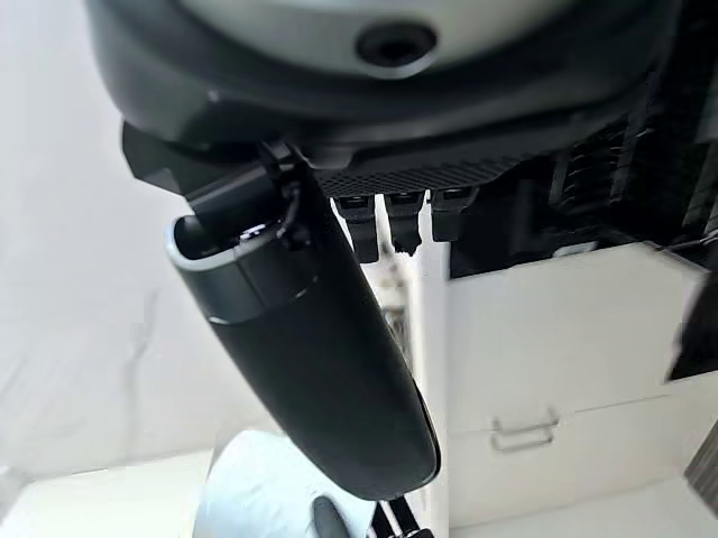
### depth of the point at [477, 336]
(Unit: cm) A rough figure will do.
51 centimeters

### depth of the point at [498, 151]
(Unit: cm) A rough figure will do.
6 centimeters

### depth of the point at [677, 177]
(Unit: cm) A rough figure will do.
41 centimeters

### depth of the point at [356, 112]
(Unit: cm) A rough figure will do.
5 centimeters

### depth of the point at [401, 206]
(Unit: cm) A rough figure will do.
15 centimeters

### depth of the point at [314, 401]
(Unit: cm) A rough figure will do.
8 centimeters

